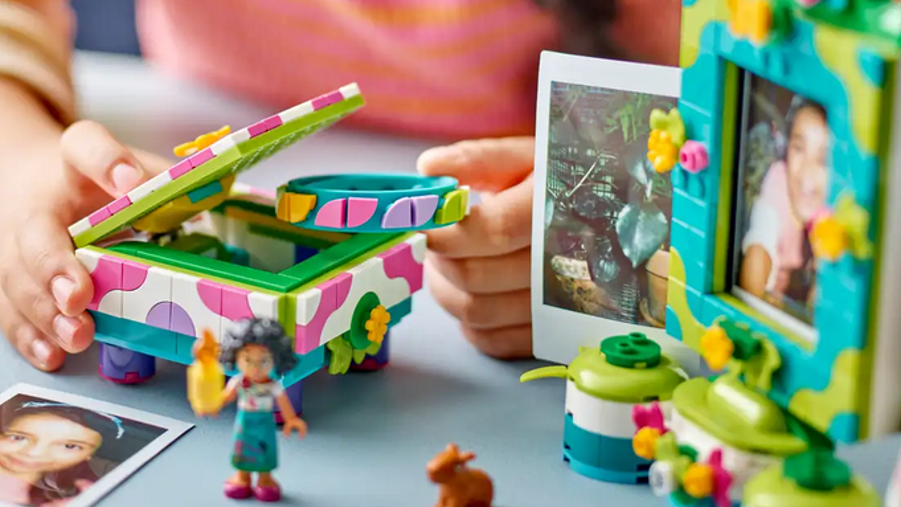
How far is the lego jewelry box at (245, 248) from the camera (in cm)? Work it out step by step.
Endpoints: (110, 380), (453, 177)
Physical size ≈ 16.8 cm
Apparent size = √((453 − 110)² + (380 − 177)²) = 399 px
Focal length ≈ 1440 px
Distance = focal length × physical size / apparent size = 1440 × 16.8 / 399 = 60.6 cm
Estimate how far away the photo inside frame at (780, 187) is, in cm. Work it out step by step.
Endpoints: (789, 89), (775, 321)
Physical size ≈ 7.9 cm
Apparent size = √((789 − 775)² + (321 − 89)²) = 232 px
Distance = focal length × physical size / apparent size = 1440 × 7.9 / 232 = 49.0 cm
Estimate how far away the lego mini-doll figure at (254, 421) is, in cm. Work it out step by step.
Endpoints: (244, 319), (271, 501)
Physical size ≈ 6.8 cm
Apparent size = √((271 − 244)² + (501 − 319)²) = 184 px
Distance = focal length × physical size / apparent size = 1440 × 6.8 / 184 = 53.2 cm
